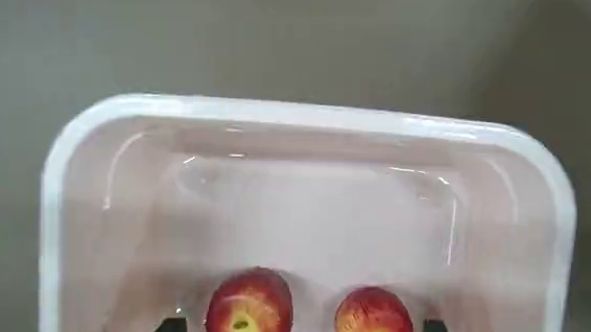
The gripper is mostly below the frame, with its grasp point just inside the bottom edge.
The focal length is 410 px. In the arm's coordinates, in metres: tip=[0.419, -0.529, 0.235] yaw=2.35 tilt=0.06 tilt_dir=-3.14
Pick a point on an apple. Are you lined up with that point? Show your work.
Apple: pixel (249, 314)
Where the gripper would land: (313, 228)
Gap right in the image ~ -0.051 m
Gap up in the image ~ -0.058 m
Image right, in the arm's axes = (cos(yaw), sin(yaw)) = (cos(2.35), sin(2.35)) = (-0.703, 0.711)
Image up, in the arm's axes = (-sin(yaw), cos(yaw)) = (-0.711, -0.703)
Move = gap right * image right + gap up * image up = -0.051 * (-0.703, 0.711) + (-0.058) * (-0.711, -0.703) = (0.077, 0.005) m
New position = tip + move = (0.419, -0.529) + (0.077, 0.005) = (0.496, -0.524) m
Distance to move = sqrt(0.077**2 + 0.005**2) = 0.077 m
Lined up (within 0.02 m)? 0.077 >= 0.02, so no
